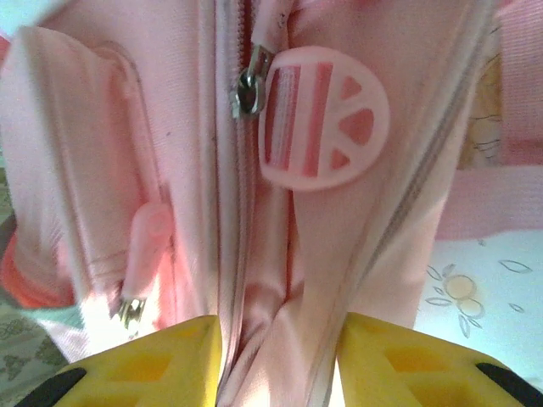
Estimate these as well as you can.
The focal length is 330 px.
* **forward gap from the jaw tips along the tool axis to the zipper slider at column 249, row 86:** 4.3 centimetres
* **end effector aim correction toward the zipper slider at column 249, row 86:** left: 0.9 centimetres / up: 6.1 centimetres
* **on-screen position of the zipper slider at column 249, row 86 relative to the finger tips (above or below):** above
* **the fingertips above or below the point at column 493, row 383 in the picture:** above
